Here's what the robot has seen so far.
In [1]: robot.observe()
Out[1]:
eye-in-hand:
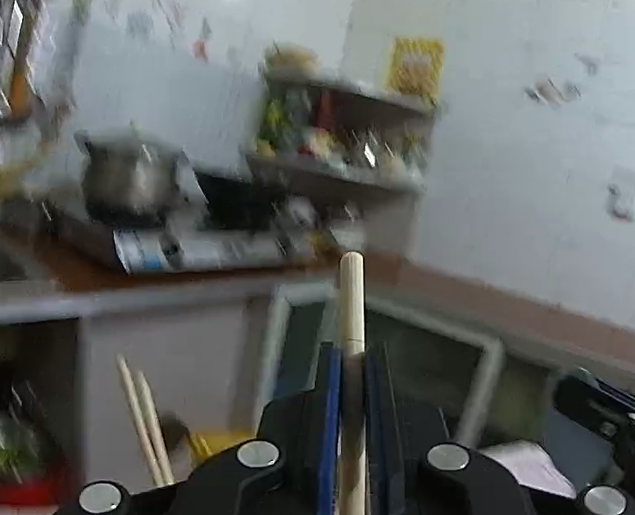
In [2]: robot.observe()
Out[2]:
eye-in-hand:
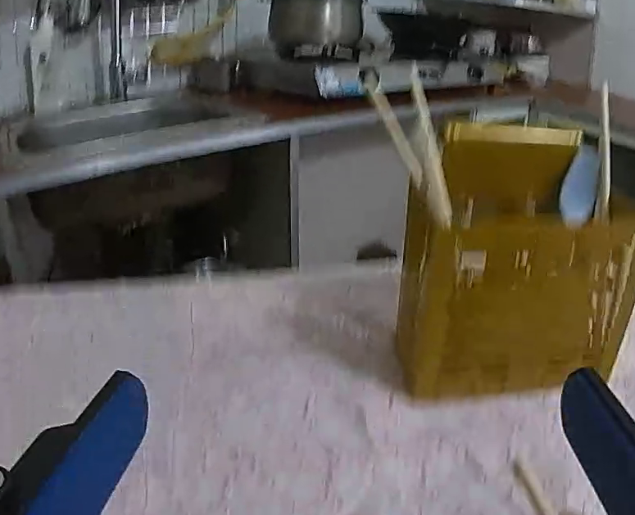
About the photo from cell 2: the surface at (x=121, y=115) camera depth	1.11 metres
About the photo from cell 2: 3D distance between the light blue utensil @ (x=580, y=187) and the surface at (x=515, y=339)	0.12 metres
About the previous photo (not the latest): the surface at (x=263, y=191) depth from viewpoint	1.51 metres
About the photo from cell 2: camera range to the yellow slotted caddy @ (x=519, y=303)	0.29 metres
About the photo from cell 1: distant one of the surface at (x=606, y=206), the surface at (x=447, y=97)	The surface at (x=447, y=97)
